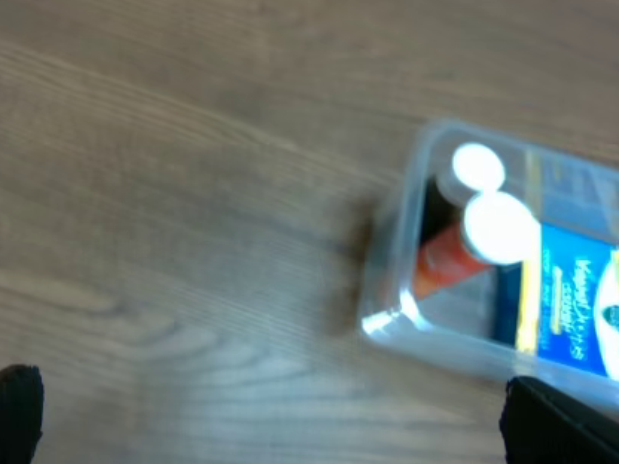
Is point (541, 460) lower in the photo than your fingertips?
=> yes
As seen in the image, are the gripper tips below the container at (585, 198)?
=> yes
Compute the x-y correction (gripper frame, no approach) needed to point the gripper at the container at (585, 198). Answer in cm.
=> 20.2 centimetres to the right, then 4.9 centimetres down
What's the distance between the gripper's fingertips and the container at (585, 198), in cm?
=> 29.8 centimetres
